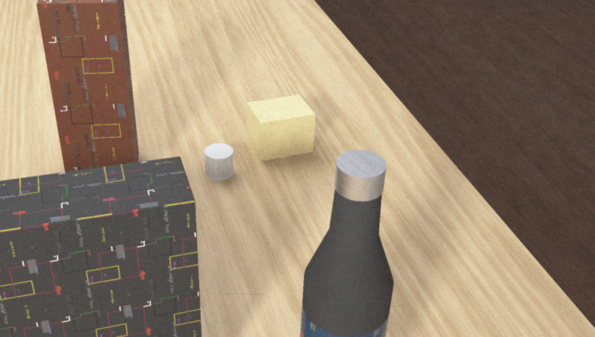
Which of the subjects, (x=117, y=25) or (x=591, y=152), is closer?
(x=117, y=25)

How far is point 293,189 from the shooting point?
79.9cm

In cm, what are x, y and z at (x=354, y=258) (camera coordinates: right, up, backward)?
(3.6, -5.6, -45.2)

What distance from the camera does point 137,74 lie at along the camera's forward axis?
100.7 centimetres

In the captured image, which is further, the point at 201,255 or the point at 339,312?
the point at 201,255

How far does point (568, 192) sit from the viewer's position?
1969mm

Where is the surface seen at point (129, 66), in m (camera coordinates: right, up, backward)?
(-0.177, 0.108, -0.769)

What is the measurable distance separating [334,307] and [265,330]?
0.594 ft

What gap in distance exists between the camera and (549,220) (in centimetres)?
186.4

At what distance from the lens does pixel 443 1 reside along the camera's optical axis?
3.078m

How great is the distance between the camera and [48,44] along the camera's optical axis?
0.681 metres

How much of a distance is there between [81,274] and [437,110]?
1.947 m

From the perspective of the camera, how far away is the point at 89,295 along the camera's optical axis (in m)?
0.481

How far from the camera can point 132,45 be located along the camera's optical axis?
3.540ft

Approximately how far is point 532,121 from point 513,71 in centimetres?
34.3

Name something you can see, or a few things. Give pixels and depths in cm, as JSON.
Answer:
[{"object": "cap", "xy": [219, 161], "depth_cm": 79.5}]

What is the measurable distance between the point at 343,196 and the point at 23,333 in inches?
9.19
